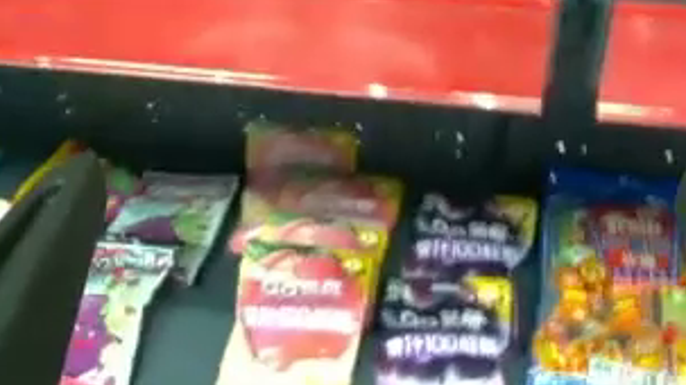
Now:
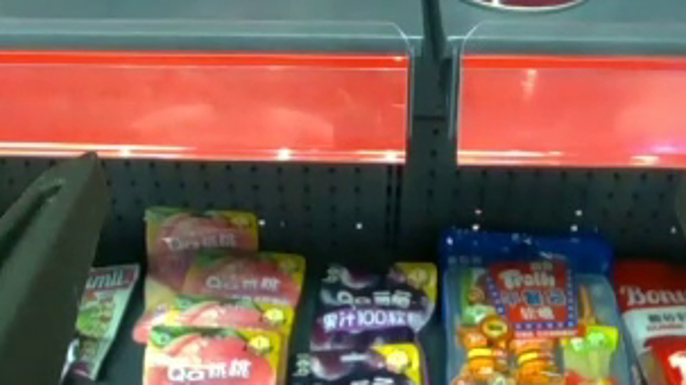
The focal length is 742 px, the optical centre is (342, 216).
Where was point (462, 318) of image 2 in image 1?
[560, 257]
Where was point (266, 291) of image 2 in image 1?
[361, 212]
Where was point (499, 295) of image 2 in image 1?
[600, 238]
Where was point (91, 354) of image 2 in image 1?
[188, 260]
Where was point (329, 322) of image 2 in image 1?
[422, 250]
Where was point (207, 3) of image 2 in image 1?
out of view
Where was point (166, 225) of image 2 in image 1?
[266, 139]
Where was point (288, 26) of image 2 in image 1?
out of view
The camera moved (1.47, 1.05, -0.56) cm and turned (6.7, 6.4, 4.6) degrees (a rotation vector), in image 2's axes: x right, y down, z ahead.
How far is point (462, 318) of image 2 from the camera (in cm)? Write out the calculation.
Same point in image 1: (560, 257)
Lens distortion: small
Without the rotation = (560, 257) rotated by (-6.7, -6.4, -4.6) degrees = (480, 329)
Parallax in x = 480 - 462 = 18 px
Pixels from centre = 480 - 342 = 138 px
Depth = (focal length * move right - pixels from centre * move ahead) / parallax = (742 * 1.47 - 138 * (-0.56)) / 18 = (1090.74 - (-77.28)) / 18 = 1168.02 / 18 = 64.9 cm
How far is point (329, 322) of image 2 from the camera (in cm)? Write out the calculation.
Same point in image 1: (422, 250)
Lens distortion: small
Without the rotation = (422, 250) rotated by (-6.7, -6.4, -4.6) degrees = (345, 334)
Parallax in x = 345 - 329 = 16 px
Pixels from centre = 345 - 342 = 3 px
Depth = (focal length * move right - pixels from centre * move ahead) / parallax = (742 * 1.47 - 3 * (-0.56)) / 16 = (1090.74 - (-1.68)) / 16 = 1092.42 / 16 = 68.3 cm
